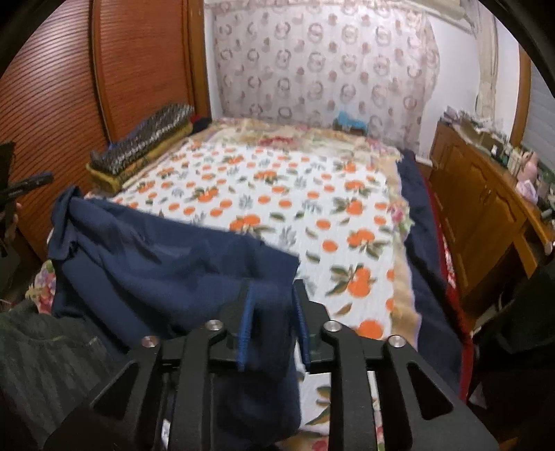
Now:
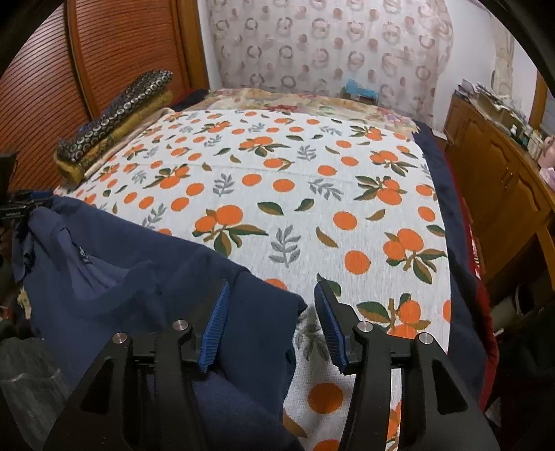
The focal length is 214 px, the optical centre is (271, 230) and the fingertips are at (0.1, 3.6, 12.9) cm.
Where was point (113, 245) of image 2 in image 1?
[172, 235]
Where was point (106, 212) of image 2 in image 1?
[153, 215]
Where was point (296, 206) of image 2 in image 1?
[293, 216]
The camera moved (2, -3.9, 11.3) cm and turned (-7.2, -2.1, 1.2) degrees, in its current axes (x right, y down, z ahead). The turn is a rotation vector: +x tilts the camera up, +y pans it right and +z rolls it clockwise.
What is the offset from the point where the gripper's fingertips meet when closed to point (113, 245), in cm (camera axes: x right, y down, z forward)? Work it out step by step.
In image 1: (172, 235)
Lens distortion: too large to triangulate
Estimated depth ≈ 15.7 cm
Right of the camera ≈ -14.5 cm
Down from the camera ≈ 1.4 cm
Offset = (right, down, depth) − fingertips = (-14.5, 1.4, 15.7) − (0.1, 3.6, 12.9) = (-14.6, -2.2, 2.8) cm
Between the fingers? no
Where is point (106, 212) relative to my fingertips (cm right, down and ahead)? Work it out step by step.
In image 1: (153, 215)
Lens distortion: too large to triangulate
Estimated depth ≈ 19.2 cm
Right of the camera ≈ -19.0 cm
Down from the camera ≈ -2.1 cm
Offset = (right, down, depth) − fingertips = (-19.0, -2.1, 19.2) − (0.1, 3.6, 12.9) = (-19.1, -5.7, 6.3) cm
Between the fingers? no
